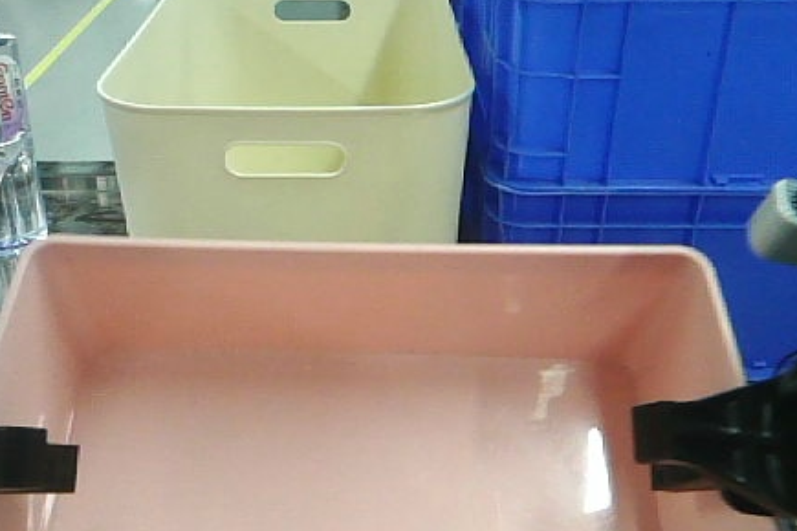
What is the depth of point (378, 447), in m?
0.47
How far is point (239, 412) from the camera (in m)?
0.48
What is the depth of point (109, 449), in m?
0.46
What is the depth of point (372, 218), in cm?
60.2
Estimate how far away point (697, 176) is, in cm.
61.1
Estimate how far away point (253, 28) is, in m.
0.90
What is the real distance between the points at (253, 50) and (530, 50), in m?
0.40
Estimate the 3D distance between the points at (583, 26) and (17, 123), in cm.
51.5
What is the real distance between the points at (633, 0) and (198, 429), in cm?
36.2
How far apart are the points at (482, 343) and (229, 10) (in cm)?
52.5
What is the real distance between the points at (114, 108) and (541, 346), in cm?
30.4
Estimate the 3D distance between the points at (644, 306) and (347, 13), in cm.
52.8
